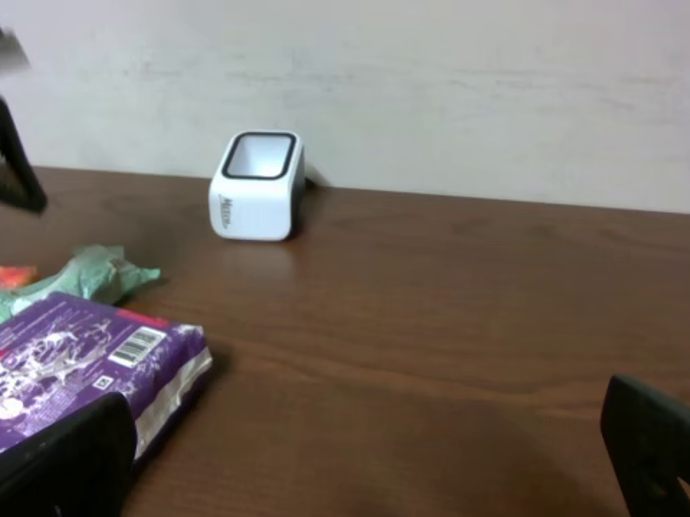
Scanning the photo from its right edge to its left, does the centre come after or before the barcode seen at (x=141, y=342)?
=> Before
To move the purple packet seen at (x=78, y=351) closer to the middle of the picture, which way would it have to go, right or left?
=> Right
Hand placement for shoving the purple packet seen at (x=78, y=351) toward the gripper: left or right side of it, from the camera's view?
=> Left
